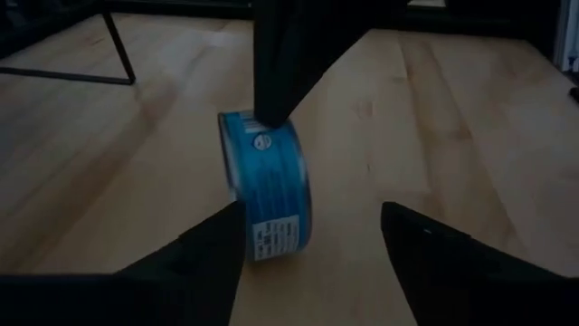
In camera coordinates, point (150, 13) has a depth of 51.1 centimetres.
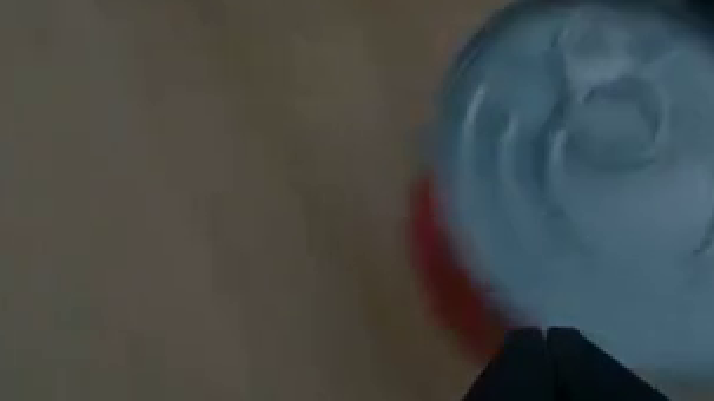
In camera coordinates, point (22, 17) has a depth of 18.2 centimetres.
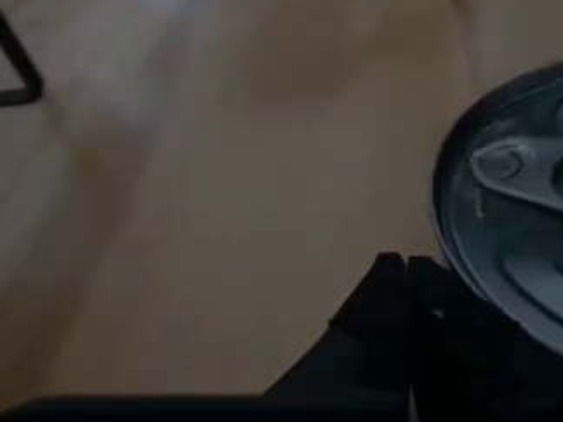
In camera coordinates, point (428, 165) has a depth of 15.8 centimetres.
